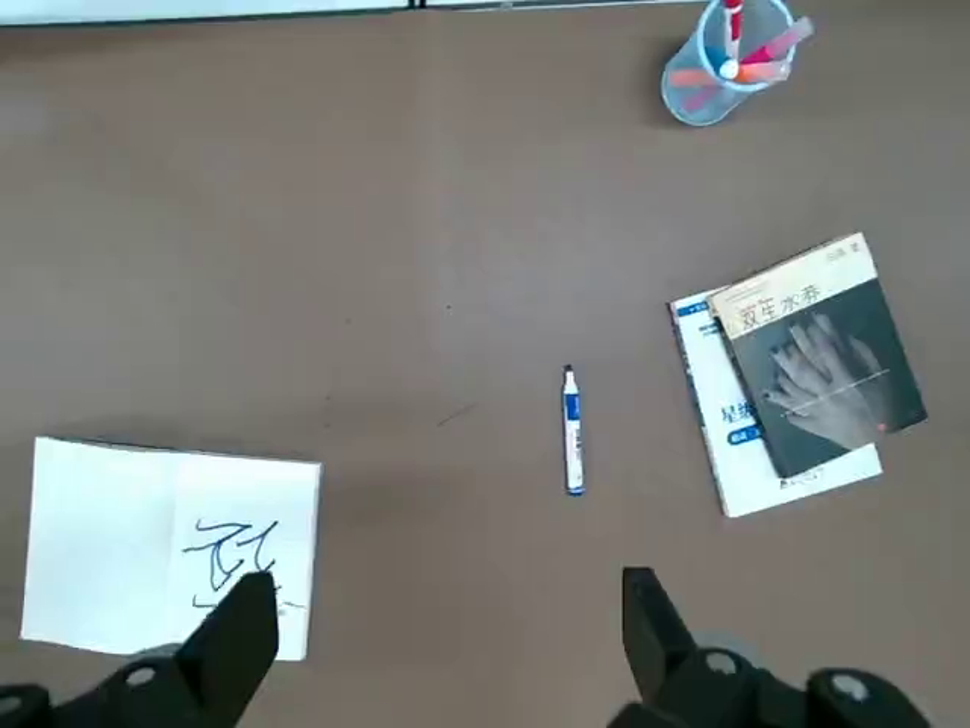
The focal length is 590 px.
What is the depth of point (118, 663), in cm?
61.3
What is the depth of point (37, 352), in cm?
59.9
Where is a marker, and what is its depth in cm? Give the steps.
Pixel: (575, 433)
Endpoints: (569, 366), (575, 494)
Apparent size = sqrt((575 - 569)**2 + (494 - 366)**2) = 128 px
True size ~ 13.5 cm
Depth = focal length * true size / apparent size = 590 * 13.5 / 128 = 62.2 cm
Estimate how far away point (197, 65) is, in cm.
59.3
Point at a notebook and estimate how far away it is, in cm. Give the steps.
Pixel: (168, 548)
Endpoints: (163, 641), (178, 452)
Apparent size = sqrt((178 - 163)**2 + (641 - 452)**2) = 190 px
True size ~ 19.9 cm
Depth = focal length * true size / apparent size = 590 * 19.9 / 190 = 61.8 cm
